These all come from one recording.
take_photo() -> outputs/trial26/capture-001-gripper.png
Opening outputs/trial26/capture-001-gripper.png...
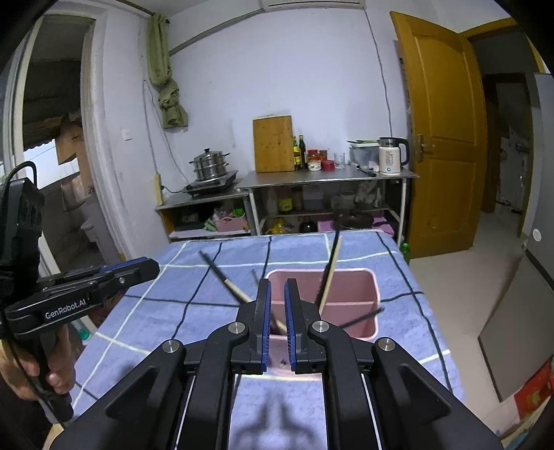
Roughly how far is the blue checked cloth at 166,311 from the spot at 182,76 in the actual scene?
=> 188.3 centimetres.
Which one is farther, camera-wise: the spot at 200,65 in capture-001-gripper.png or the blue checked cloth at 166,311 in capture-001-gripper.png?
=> The spot at 200,65 in capture-001-gripper.png.
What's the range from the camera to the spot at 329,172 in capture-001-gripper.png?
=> 137.2 centimetres.
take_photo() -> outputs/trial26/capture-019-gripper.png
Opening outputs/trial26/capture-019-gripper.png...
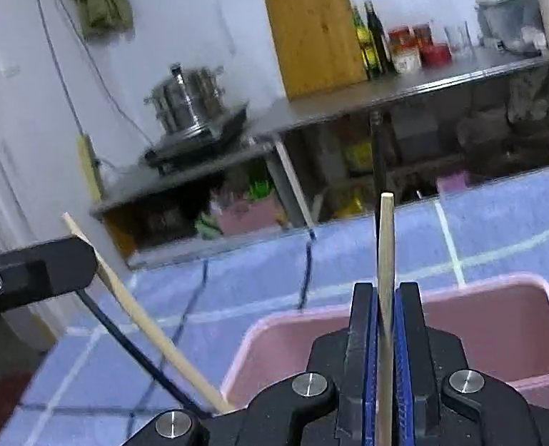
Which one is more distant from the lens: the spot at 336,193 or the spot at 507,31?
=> The spot at 336,193.
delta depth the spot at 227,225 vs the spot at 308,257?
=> 86.1 centimetres.
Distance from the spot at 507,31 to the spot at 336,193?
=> 83.4 centimetres.
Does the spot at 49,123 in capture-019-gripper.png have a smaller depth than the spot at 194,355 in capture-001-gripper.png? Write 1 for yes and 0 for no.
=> 0
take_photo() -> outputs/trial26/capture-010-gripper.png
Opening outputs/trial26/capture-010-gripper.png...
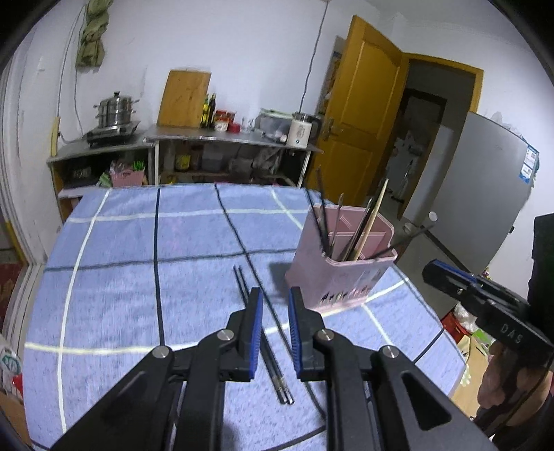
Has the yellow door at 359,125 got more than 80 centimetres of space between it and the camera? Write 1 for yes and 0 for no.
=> 1
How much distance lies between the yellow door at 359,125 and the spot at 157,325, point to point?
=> 186.3 centimetres.
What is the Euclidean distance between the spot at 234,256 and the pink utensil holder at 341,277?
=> 19.2 centimetres.
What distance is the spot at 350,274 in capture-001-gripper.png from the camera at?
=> 27.7 centimetres.
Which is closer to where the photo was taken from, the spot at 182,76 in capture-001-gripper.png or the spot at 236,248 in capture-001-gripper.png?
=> The spot at 236,248 in capture-001-gripper.png.
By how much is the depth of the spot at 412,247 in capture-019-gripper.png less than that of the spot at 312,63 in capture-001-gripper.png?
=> 76.9 centimetres.
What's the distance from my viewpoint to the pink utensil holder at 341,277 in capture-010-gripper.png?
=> 28.0 centimetres.
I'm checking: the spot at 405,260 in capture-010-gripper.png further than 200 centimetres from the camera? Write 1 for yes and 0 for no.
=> 0
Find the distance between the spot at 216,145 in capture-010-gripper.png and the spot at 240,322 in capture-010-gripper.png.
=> 157.2 centimetres.
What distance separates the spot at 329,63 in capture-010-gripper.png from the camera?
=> 135.9 centimetres.
